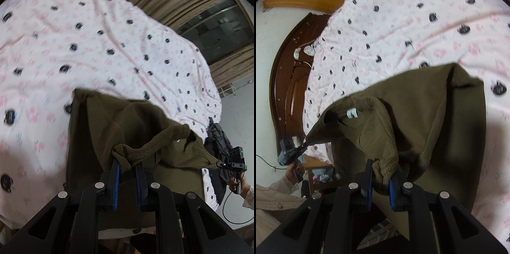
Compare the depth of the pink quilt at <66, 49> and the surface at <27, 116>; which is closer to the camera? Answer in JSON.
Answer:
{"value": "surface at <27, 116>"}
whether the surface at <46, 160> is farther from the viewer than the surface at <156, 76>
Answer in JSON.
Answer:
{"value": false}
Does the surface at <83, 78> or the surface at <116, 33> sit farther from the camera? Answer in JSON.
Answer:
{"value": "surface at <116, 33>"}
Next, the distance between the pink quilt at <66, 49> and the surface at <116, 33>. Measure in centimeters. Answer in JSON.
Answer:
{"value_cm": 26.3}
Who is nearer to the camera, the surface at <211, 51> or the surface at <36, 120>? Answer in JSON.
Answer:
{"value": "surface at <36, 120>"}
